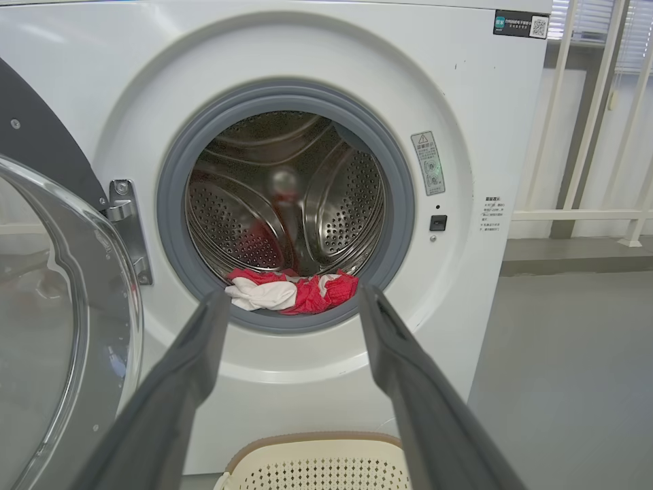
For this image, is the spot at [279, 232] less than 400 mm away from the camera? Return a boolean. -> False
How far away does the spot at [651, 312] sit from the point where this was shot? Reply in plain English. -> The distance between the lens and the spot at [651, 312] is 1086 mm.
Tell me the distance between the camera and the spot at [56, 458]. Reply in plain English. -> The spot at [56, 458] lies at roughly 251 mm from the camera.
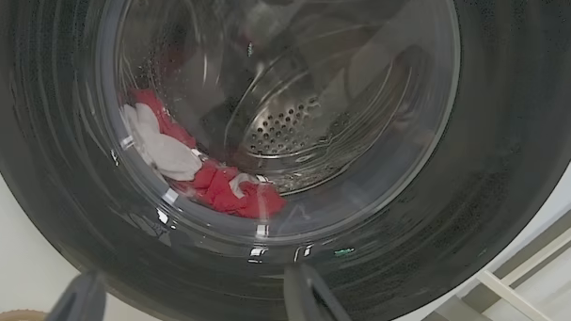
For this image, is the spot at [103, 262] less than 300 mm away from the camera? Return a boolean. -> False
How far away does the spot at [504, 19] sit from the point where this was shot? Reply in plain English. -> The distance between the lens and the spot at [504, 19] is 349 mm.
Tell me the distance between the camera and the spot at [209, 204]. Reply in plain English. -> The spot at [209, 204] lies at roughly 451 mm from the camera.
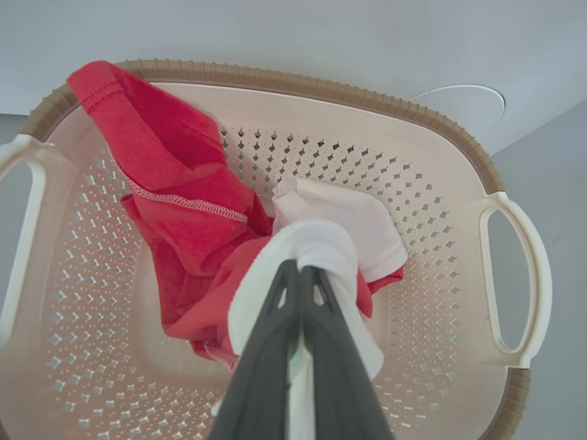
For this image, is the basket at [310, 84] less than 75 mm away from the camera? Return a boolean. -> False
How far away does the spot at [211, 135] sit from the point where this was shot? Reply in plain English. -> The distance between the lens and the spot at [211, 135] is 184 mm.
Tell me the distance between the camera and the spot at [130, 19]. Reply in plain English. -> The spot at [130, 19] lies at roughly 156 mm from the camera.
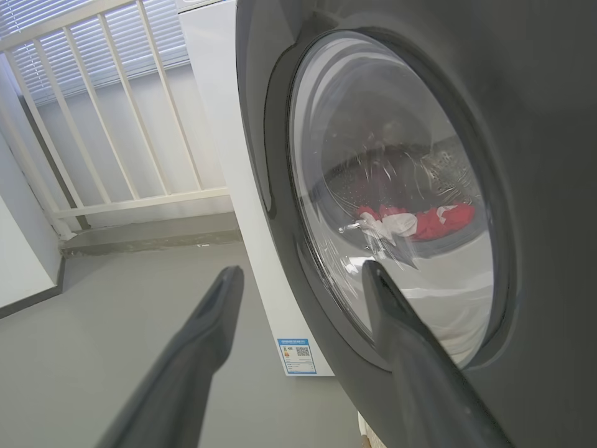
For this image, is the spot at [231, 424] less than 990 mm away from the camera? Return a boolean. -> True
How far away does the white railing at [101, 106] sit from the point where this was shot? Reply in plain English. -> The distance between the lens and the white railing at [101, 106] is 1115 mm.
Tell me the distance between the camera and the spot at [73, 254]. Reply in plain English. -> The spot at [73, 254] lies at roughly 1412 mm from the camera.
